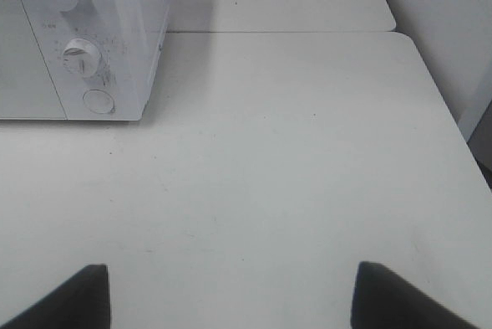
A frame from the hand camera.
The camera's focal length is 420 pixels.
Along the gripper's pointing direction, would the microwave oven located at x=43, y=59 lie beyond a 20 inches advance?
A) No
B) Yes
A
